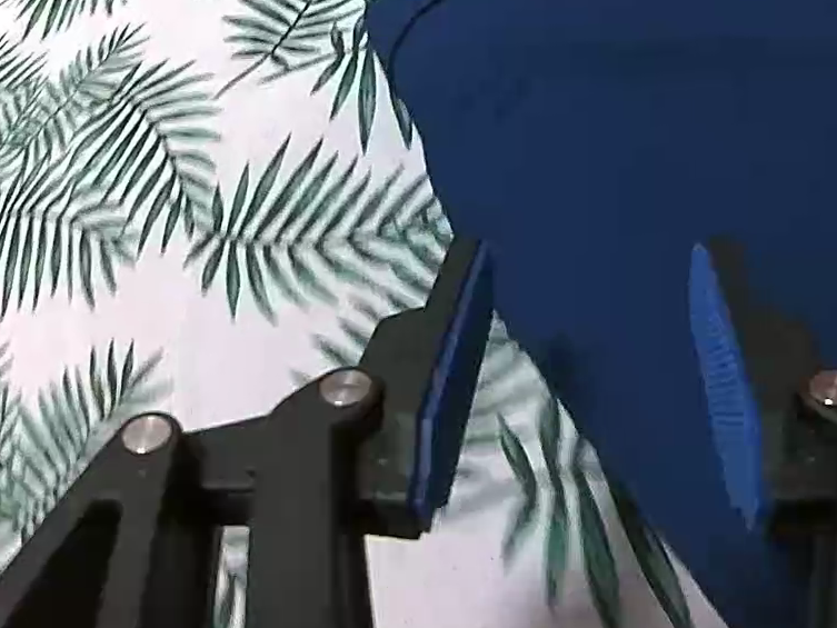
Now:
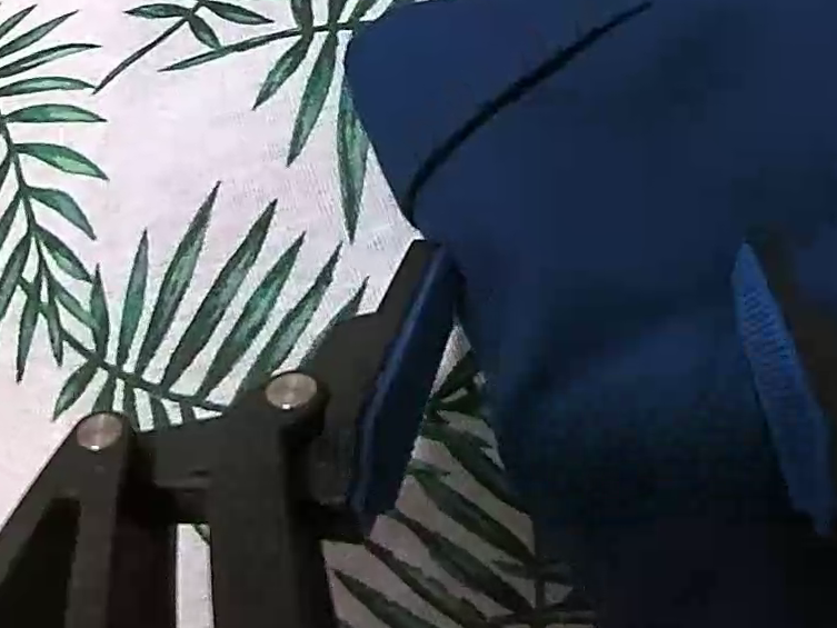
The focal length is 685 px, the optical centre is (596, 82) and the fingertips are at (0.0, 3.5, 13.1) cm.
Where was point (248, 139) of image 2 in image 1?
[309, 111]
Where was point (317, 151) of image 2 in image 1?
[346, 112]
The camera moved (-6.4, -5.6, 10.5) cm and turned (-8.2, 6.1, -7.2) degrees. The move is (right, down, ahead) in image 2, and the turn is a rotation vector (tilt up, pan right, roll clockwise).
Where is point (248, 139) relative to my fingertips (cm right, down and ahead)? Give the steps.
Same point in image 1: (309, 111)
Lens distortion: noticeable, but triangulation still works here
Without the rotation = (309, 111) rotated by (8.2, -6.1, 7.2) degrees = (221, -32)
Disparity in y = -32 - 139 = -171 px
Pixels from centre = -32 - 82 = -114 px
Depth = (focal length * move down - pixels from centre * move ahead) / disparity = (685 * (-5.6) - (-114) * 10.5) / (-171) = (-3836 - (-1197)) / (-171) = -2639 / (-171) = 15.4 cm
Right of the camera ~ -8.7 cm
Down from the camera ~ 1.4 cm
From the fingertips = (right, down, depth) - fingertips = (-8.7, 1.4, 15.4) - (0.0, 3.5, 13.1) = (-8.7, -2.1, 2.3) cm
Between the fingers? no
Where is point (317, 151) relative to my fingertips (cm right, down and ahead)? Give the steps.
Same point in image 1: (346, 112)
Lens distortion: noticeable, but triangulation still works here
Without the rotation = (346, 112) rotated by (8.2, -6.1, 7.2) degrees = (262, -25)
Disparity in y = -25 - 151 = -176 px
Pixels from centre = -25 - 82 = -107 px
Depth = (focal length * move down - pixels from centre * move ahead) / disparity = (685 * (-5.6) - (-107) * 10.5) / (-176) = (-3836 - (-1123.5)) / (-176) = -2712.5 / (-176) = 15.4 cm
Right of the camera ~ -6.8 cm
Down from the camera ~ 1.7 cm
From the fingertips = (right, down, depth) - fingertips = (-6.8, 1.7, 15.4) - (0.0, 3.5, 13.1) = (-6.8, -1.8, 2.3) cm
Between the fingers? no
